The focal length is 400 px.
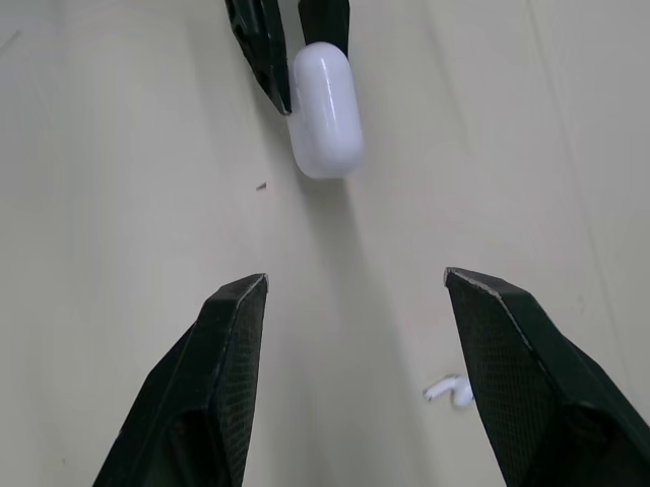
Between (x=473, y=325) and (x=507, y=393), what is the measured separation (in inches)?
0.70

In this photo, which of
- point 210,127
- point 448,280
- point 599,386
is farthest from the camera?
point 210,127

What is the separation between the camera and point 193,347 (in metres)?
0.066

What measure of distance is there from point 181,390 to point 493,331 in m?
0.056

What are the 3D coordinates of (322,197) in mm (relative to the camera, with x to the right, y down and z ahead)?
(-3, -28, 231)

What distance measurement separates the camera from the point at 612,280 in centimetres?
28.2

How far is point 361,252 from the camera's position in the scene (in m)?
0.232

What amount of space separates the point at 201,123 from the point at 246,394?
0.181m

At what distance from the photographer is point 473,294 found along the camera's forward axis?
8.5 cm

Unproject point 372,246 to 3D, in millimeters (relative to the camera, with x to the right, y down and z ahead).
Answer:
(26, 0, 235)

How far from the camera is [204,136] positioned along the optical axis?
8.58 inches

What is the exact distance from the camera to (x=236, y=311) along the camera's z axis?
0.073 m

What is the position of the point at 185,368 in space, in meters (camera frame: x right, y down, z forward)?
(-0.022, 0.020, 0.063)

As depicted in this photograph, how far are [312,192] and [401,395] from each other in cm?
12.6

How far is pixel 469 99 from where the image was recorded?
26.9 centimetres

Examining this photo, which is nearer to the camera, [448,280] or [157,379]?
[157,379]

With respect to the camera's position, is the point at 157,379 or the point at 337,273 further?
the point at 337,273

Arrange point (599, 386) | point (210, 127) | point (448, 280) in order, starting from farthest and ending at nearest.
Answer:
1. point (210, 127)
2. point (448, 280)
3. point (599, 386)

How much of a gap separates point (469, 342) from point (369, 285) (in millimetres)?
142

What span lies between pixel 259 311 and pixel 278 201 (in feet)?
0.456

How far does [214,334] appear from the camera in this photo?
68 millimetres

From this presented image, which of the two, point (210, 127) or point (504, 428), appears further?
point (210, 127)

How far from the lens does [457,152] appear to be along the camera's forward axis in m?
0.260
